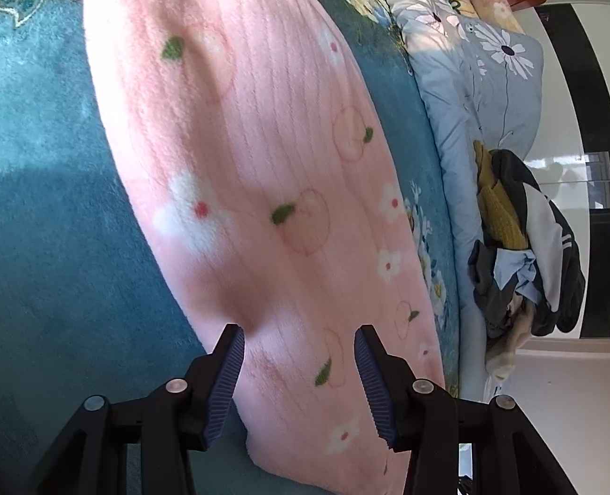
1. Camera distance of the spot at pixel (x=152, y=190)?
11.7 cm
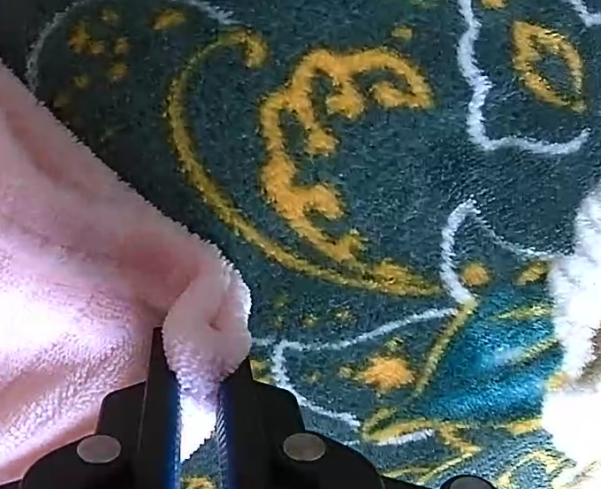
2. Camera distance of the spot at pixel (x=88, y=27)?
11.9 cm
